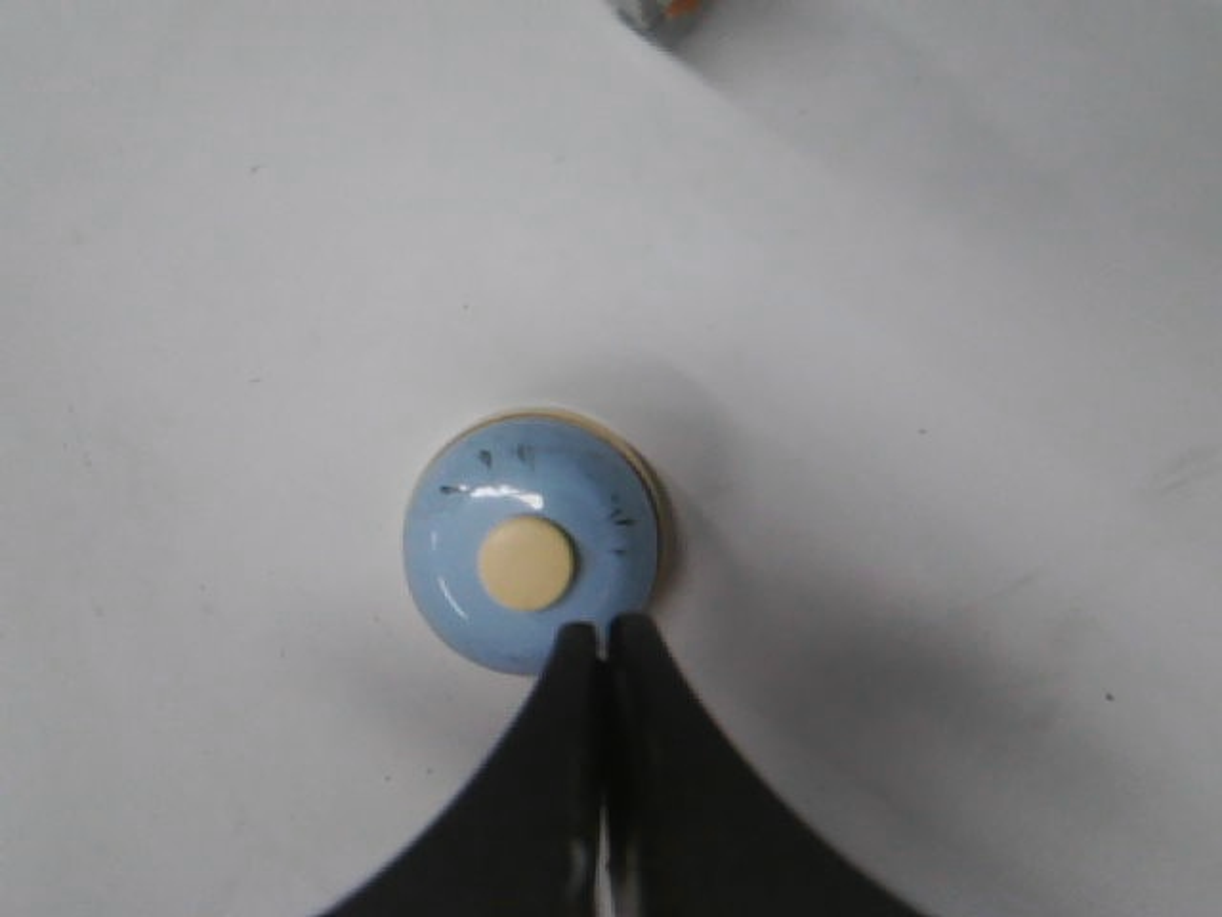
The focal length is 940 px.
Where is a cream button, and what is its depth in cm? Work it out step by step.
Location: (527, 564)
Opposite edges: (478, 563), (575, 563)
Apparent span = 575 - 478 = 97 px
Real span: about 2.0 cm
Depth = focal length * real span / apparent span = 940 * 2.0 / 97 = 19.4 cm
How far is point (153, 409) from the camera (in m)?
0.236
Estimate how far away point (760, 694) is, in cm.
23.8
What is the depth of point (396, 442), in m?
0.236
